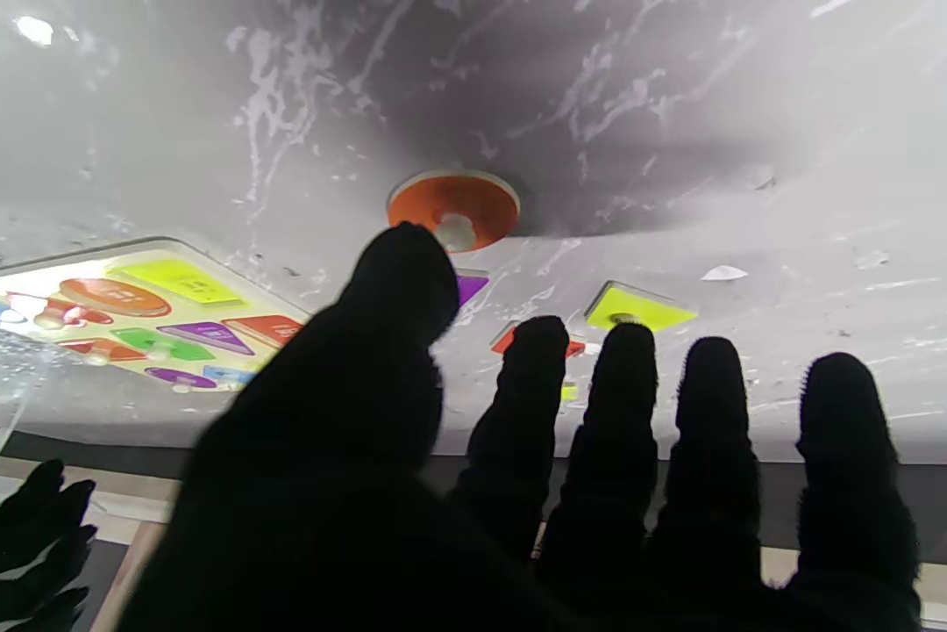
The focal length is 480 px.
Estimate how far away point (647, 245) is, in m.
0.18
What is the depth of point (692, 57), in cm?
11.3
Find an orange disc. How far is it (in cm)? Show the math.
Pixel: (453, 207)
Opposite edges: (386, 211), (520, 211)
Size in pixels = 520 - 386 = 134 px
True size: about 4.8 cm
Depth = focal length * true size / size in pixels = 480 * 4.8 / 134 = 17.2 cm
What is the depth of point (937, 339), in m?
0.23
